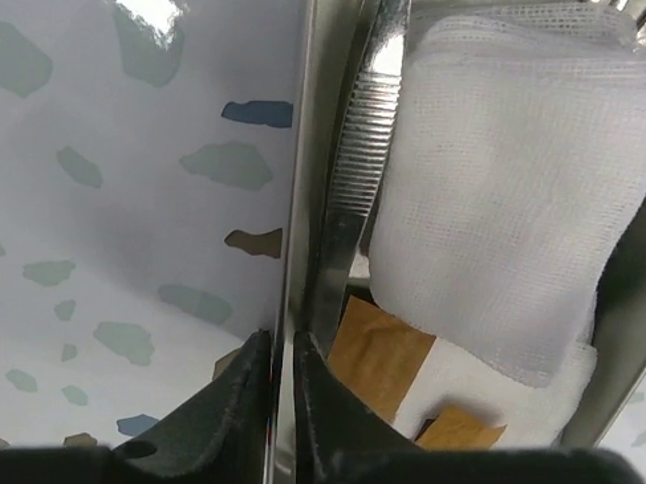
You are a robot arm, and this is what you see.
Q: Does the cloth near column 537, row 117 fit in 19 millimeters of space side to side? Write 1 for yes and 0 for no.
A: 0
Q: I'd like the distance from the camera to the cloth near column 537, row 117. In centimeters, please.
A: approx. 9.3 centimeters
